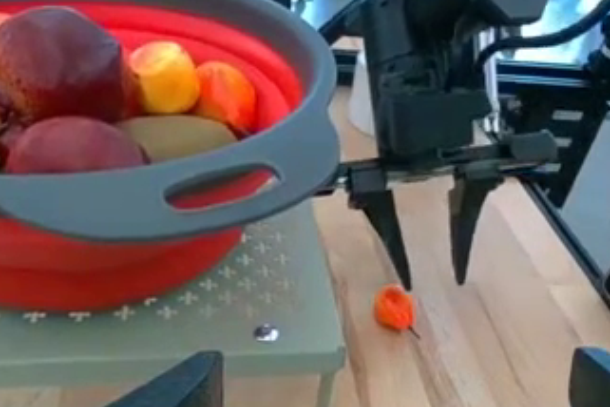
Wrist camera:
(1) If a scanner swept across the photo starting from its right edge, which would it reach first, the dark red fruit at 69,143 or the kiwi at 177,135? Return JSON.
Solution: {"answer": "the kiwi"}
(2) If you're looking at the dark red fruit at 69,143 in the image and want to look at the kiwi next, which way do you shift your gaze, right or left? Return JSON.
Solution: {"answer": "right"}
